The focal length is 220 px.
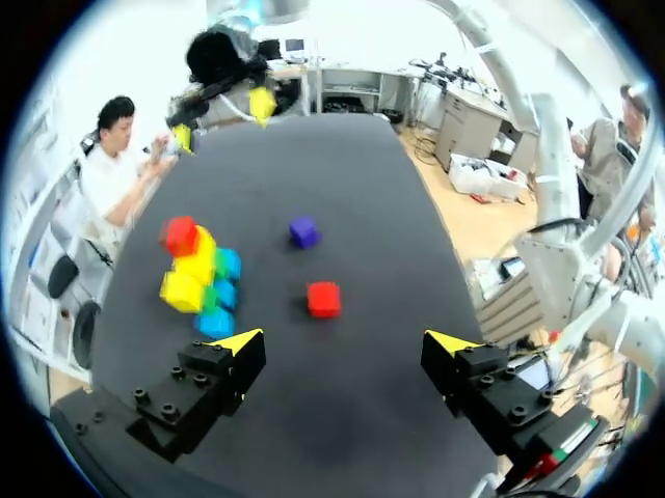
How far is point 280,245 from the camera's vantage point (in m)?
0.32

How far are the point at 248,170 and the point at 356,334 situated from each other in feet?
1.33

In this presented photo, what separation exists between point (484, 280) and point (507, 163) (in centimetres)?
181.6

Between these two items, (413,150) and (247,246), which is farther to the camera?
(413,150)

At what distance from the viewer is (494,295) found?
1.765 ft

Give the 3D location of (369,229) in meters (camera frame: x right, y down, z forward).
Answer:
(0.042, -0.038, 0.344)

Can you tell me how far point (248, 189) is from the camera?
397mm

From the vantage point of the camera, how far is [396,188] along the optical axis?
0.41 metres

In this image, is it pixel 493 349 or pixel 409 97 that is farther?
pixel 409 97

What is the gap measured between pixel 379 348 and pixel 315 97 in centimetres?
275.6

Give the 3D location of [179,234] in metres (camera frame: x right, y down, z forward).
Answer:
(-0.167, -0.019, 0.177)

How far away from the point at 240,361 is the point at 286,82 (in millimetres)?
2566

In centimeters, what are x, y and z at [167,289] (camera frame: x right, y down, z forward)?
(-18.4, 3.8, 17.4)

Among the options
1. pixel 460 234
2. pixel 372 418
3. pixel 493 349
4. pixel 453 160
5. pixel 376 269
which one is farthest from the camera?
pixel 453 160

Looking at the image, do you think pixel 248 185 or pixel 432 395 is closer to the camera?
pixel 432 395

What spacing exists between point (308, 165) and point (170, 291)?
1.212 ft

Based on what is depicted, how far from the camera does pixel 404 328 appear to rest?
0.26 m

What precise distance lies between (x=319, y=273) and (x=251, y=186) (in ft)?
0.81

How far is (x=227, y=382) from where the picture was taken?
6.1 cm

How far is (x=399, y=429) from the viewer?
18.1 centimetres

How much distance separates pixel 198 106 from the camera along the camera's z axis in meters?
0.20

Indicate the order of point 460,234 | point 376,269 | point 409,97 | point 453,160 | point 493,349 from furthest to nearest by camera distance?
point 409,97 > point 453,160 > point 460,234 > point 376,269 > point 493,349

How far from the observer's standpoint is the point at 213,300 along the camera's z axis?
0.22 metres
